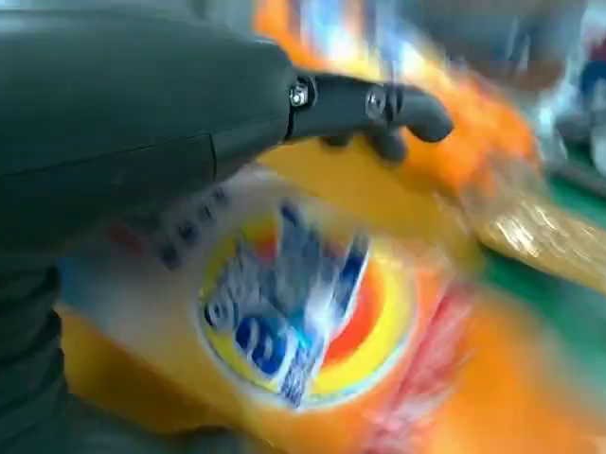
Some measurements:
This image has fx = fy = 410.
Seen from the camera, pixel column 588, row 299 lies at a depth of 257 mm.
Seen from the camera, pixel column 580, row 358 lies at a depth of 218 mm.
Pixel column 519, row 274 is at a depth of 258 mm.
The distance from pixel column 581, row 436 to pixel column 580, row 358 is 52 mm.
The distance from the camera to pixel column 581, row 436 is 181 mm.
